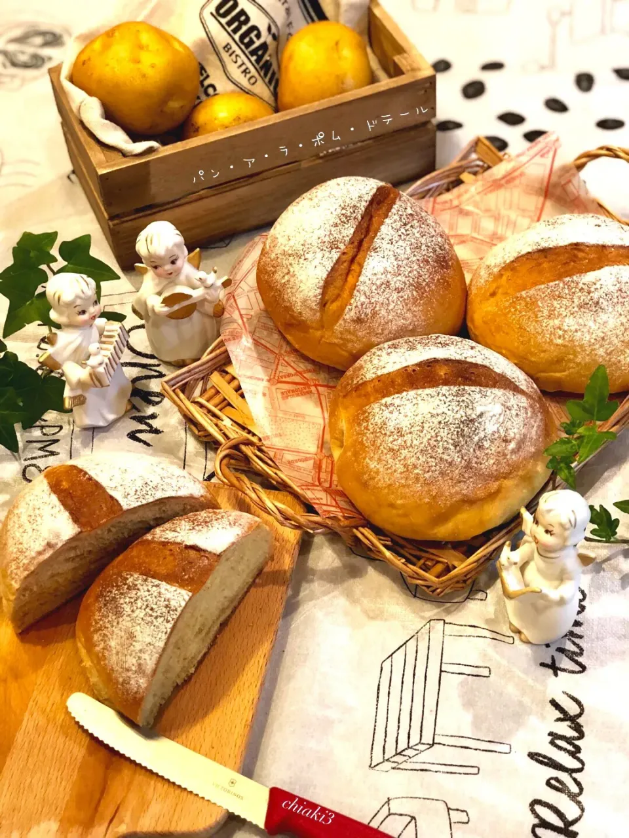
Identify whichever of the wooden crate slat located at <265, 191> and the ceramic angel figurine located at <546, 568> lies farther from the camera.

the wooden crate slat

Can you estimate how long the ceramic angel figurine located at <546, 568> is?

7.7 cm

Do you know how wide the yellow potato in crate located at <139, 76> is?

6.7 cm

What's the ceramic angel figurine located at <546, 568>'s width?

4.0 cm

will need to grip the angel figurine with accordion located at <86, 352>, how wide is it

5.0 cm

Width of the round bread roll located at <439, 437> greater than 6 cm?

yes

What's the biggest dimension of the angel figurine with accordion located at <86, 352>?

8.7 cm

